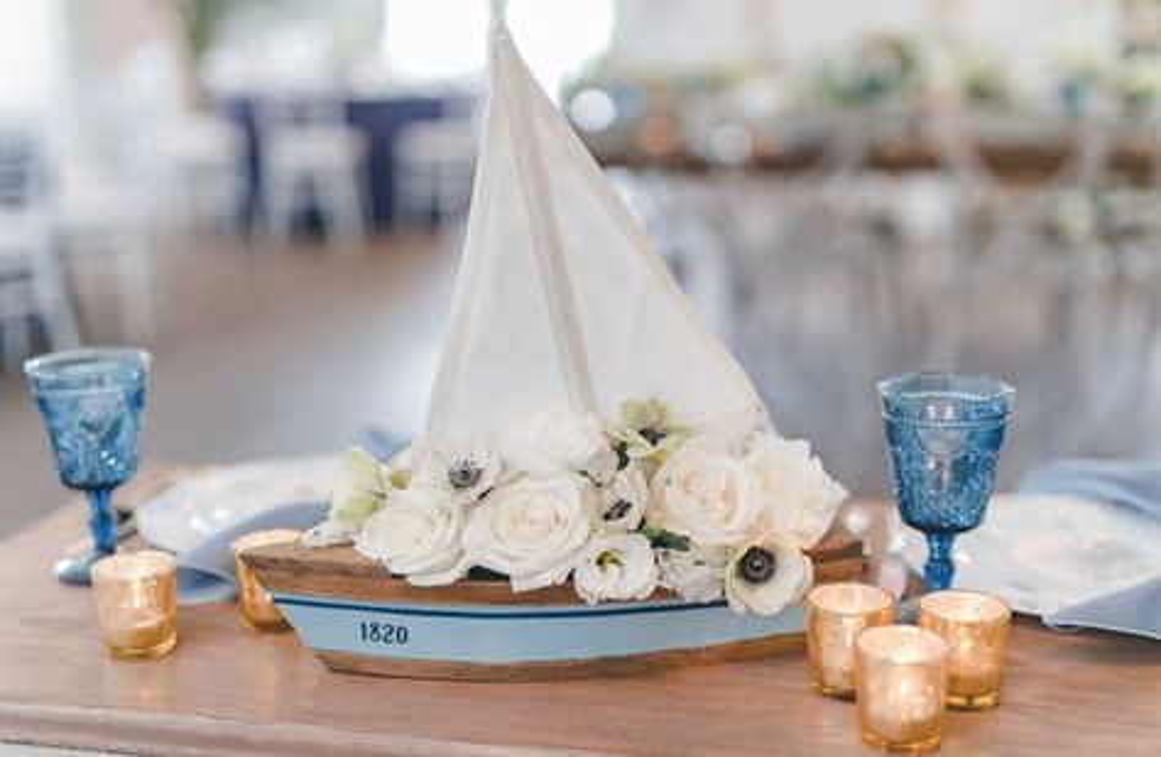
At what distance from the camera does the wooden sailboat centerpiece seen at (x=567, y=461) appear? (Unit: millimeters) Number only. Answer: 1246
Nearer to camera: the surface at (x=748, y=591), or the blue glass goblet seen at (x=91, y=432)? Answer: surface at (x=748, y=591)
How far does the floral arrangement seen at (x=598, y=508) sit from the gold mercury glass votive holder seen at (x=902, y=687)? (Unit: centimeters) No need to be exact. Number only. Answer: 20
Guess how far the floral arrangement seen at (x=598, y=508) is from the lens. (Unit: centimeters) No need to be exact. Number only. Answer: 124
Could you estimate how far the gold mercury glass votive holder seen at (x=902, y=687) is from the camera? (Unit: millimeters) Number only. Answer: 1160
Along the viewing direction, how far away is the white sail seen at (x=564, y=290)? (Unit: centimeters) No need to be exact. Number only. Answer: 130
